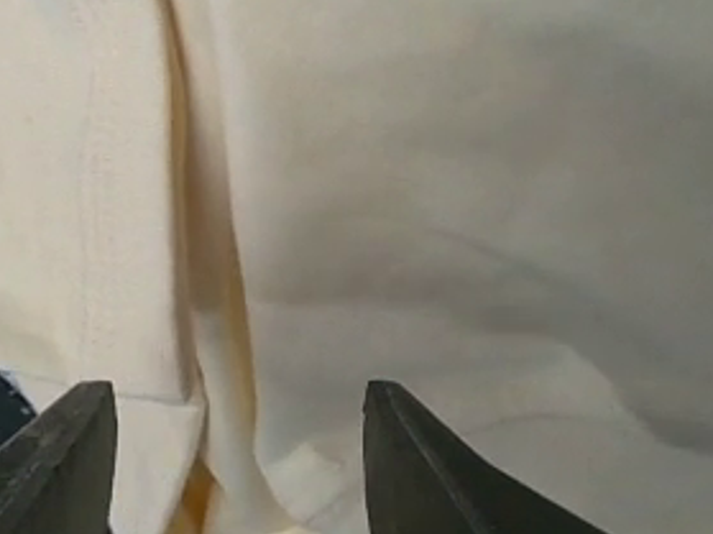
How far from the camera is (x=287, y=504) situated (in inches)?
8.48

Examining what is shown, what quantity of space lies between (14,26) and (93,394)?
7.1 cm

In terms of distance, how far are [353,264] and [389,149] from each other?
2.2cm

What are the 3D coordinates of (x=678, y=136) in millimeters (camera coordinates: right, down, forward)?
(41, -17, 134)

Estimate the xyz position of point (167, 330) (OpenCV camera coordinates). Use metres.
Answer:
(-0.032, 0.011, 0.165)

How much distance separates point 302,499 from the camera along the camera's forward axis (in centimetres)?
21.2

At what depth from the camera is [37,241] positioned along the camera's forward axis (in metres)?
0.173

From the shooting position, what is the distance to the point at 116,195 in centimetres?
16.3

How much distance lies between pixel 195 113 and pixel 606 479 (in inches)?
4.23

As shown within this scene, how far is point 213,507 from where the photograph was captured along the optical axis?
267 millimetres

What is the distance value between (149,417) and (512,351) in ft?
0.311

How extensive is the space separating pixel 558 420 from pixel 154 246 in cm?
7.9

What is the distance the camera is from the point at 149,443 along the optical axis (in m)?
0.231

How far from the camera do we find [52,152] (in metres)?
0.169

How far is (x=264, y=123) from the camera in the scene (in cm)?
15.0

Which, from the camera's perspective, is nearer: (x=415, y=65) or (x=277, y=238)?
(x=415, y=65)

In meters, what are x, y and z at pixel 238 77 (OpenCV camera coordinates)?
(-0.018, -0.028, 0.147)

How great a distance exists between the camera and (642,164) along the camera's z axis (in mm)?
139

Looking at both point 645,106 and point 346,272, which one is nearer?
point 645,106

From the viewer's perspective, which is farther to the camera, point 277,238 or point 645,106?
point 277,238

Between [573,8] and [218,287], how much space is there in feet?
0.269
